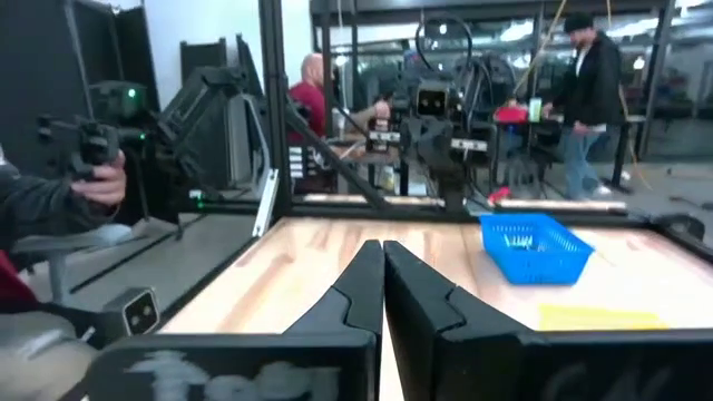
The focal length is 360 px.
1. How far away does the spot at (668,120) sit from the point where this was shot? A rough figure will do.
Roughly 3.87 meters
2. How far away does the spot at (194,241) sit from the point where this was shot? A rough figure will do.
Roughly 0.69 meters
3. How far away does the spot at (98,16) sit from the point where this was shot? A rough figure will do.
Roughly 2.58 meters
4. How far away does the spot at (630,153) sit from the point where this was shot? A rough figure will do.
Roughly 3.94 meters
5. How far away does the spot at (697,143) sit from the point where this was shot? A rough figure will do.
Roughly 3.87 meters
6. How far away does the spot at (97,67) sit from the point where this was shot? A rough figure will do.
Roughly 2.57 meters
